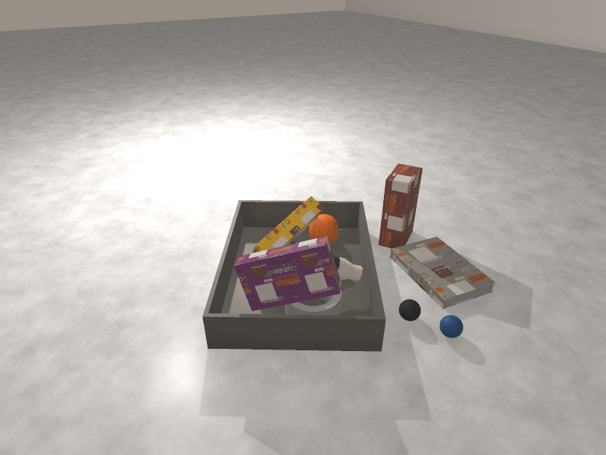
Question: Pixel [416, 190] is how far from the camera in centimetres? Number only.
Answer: 96.9

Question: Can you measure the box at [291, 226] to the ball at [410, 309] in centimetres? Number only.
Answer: 29.0

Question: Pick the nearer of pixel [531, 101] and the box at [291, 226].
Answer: box at [291, 226]

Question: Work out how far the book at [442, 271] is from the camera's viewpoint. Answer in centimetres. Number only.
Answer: 89.1

